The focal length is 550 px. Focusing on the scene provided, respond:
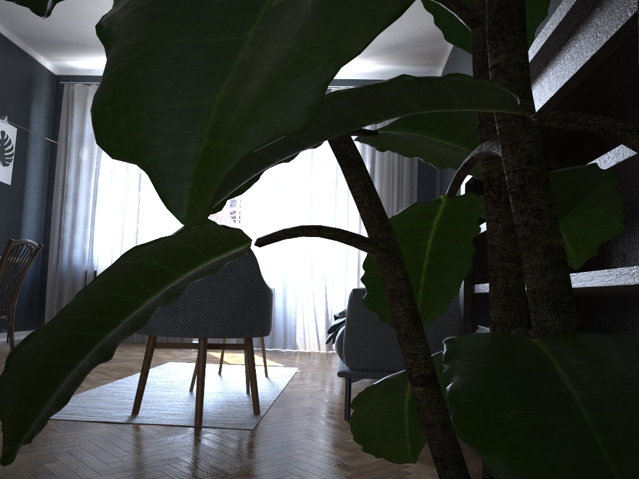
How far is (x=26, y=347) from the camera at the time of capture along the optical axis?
25 cm

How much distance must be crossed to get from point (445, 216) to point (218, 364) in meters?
4.08

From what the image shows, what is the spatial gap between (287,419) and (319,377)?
1336 mm

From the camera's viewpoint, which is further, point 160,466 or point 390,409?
point 160,466

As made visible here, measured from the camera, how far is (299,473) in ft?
5.55

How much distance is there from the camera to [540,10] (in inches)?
19.9

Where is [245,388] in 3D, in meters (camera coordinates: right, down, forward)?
(-0.43, 0.81, 3.19)

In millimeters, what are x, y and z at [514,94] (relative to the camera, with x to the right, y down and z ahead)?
(70, -55, 198)

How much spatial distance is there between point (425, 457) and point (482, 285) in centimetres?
66

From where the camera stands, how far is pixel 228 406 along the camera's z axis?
2662 millimetres

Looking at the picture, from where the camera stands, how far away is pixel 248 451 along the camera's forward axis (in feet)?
6.29

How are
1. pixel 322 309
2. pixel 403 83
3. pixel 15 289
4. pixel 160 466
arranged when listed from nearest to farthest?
pixel 403 83 < pixel 160 466 < pixel 15 289 < pixel 322 309

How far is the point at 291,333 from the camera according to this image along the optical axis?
5.61 metres

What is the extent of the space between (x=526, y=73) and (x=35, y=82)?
6649 mm

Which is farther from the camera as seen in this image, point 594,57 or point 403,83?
point 594,57

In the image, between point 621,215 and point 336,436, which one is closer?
point 621,215

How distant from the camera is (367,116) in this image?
0.23 m

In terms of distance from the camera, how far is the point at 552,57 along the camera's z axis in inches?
52.1

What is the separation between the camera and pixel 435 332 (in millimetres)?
2391

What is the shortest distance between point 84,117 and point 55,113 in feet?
1.46

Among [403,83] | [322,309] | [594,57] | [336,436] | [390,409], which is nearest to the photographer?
[403,83]

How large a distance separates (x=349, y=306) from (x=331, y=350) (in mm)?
3197

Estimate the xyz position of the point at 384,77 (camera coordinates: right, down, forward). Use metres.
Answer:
(0.71, -1.86, 6.04)
